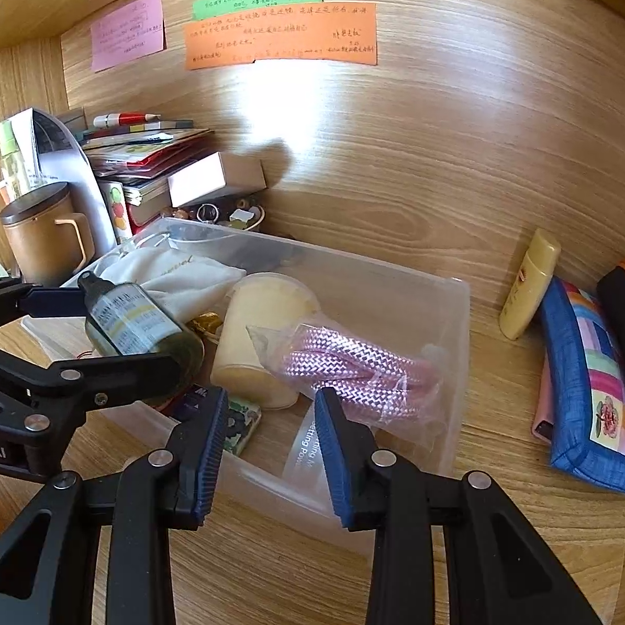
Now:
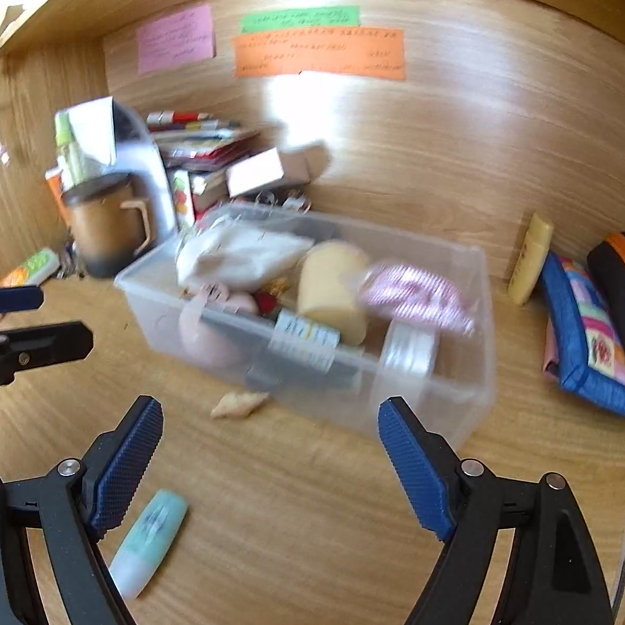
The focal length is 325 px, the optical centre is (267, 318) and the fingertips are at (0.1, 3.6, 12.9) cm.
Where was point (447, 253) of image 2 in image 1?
[421, 284]
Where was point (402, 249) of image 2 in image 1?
[365, 276]
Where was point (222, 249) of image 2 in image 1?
[140, 278]
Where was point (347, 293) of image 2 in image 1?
[258, 356]
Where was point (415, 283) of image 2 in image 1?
[349, 355]
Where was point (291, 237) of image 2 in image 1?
[218, 266]
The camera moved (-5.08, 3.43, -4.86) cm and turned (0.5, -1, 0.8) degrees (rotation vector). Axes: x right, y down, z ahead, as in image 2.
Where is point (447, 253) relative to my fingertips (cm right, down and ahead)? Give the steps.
Same point in image 1: (421, 284)
Lens distortion: too large to triangulate
Depth ≈ 24.5 cm
Right of the camera ≈ 15.5 cm
Down from the camera ≈ -5.7 cm
From the fingertips = (right, down, depth) − fingertips = (15.5, -5.7, 24.5) − (0.1, 3.6, 12.9) = (15.4, -9.3, 11.6) cm
Between the fingers? no
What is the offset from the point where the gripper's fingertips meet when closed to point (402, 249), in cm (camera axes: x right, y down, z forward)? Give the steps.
Same point in image 1: (365, 276)
Lens distortion: too large to triangulate
Depth ≈ 26.6 cm
Right of the camera ≈ 11.9 cm
Down from the camera ≈ -6.2 cm
From the fingertips = (right, down, depth) − fingertips = (11.9, -6.2, 26.6) − (0.1, 3.6, 12.9) = (11.8, -9.8, 13.7) cm
Between the fingers? no
